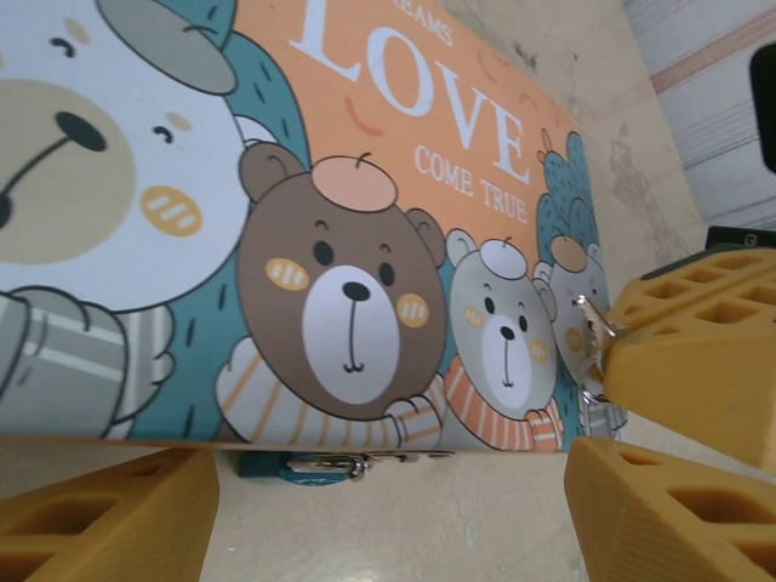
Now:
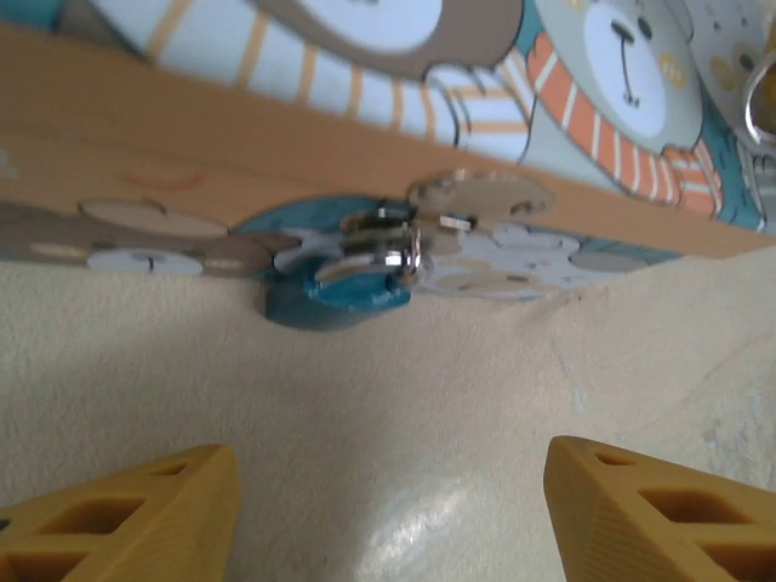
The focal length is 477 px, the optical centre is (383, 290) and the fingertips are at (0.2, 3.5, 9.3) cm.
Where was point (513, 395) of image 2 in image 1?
[417, 533]
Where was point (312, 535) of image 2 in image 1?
out of view
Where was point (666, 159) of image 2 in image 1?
[526, 421]
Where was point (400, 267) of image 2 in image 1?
[351, 471]
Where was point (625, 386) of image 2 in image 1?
[508, 522]
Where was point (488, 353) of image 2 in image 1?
[399, 496]
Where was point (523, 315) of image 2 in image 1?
[430, 464]
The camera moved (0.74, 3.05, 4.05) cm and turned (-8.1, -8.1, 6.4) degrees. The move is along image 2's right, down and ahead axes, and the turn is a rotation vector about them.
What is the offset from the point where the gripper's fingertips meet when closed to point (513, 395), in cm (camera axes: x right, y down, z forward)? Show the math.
In image 1: (417, 533)
Lens distortion: small
Corrected for the turn = (417, 533) rotated by (8.1, 8.1, -6.4) degrees = (504, 449)
Disparity in y = 449 - 395 = 54 px
Pixels from centre = 449 - 290 = 159 px
Depth = (focal length · move down - pixels from centre · move ahead) / disparity = (477 · 3.05 - 159 · 4.05) / 54 = (1454.85 - 643.95) / 54 = 810.9 / 54 = 15.0 cm
Right of the camera = (x - centre x) · depth / focal length = (513 - 383) · 15.0 / 477 = 4.1 cm
Down from the camera = (y - centre y) · depth / focal length = (395 - 290) · 15.0 / 477 = 3.3 cm
From the fingertips = (right, down, depth) - fingertips = (4.1, 3.3, 15.0) - (0.2, 3.5, 9.3) = (3.9, -0.2, 5.7) cm
Between the fingers? no
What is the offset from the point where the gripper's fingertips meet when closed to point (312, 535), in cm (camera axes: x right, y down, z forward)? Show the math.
In image 1: out of view, so can't triangulate
Depth ≈ 10.5 cm
Right of the camera = (x - centre x) · depth / focal length = (312 - 383) · 10.5 / 477 = -1.6 cm
Down from the camera = (y - centre y) · depth / focal length = (535 - 290) · 10.5 / 477 = 5.4 cm
From the fingertips = (right, down, depth) - fingertips = (-1.6, 5.4, 10.5) - (0.2, 3.5, 9.3) = (-1.8, 1.9, 1.2) cm
Between the fingers? no
